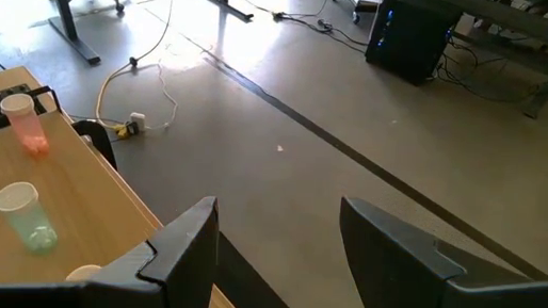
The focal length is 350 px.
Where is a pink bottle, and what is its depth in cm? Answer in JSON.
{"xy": [16, 103], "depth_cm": 32.0}
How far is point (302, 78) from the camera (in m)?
2.37
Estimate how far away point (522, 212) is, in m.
1.66
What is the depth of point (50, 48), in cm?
236.7
